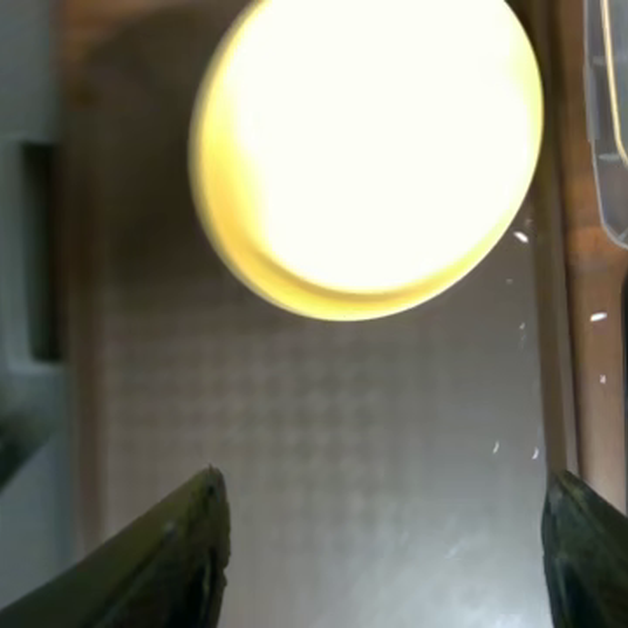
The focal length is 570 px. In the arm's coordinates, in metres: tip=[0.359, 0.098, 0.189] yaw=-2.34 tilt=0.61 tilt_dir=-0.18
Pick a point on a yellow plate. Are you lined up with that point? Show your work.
Yellow plate: pixel (367, 128)
Where the gripper would land if lowered straight down: (521, 413)
Offset right in the image ≈ -0.077 m
Offset up in the image ≈ 0.146 m
Image right, in the arm's axes = (cos(yaw), sin(yaw)) = (cos(-2.34), sin(-2.34)) = (-0.696, -0.718)
Image up, in the arm's axes = (-sin(yaw), cos(yaw)) = (0.718, -0.696)
Move = offset right × image right + offset up × image up = -0.077 × (-0.696, -0.718) + 0.146 × (0.718, -0.696) = (0.158, -0.046) m
Target = tip + move = (0.359, 0.098) + (0.158, -0.046) = (0.517, 0.052) m
Distance to move = √(0.158² + (-0.046)²) = 0.165 m
Lined up (within 0.02 m)? 0.165 ≥ 0.02, so no
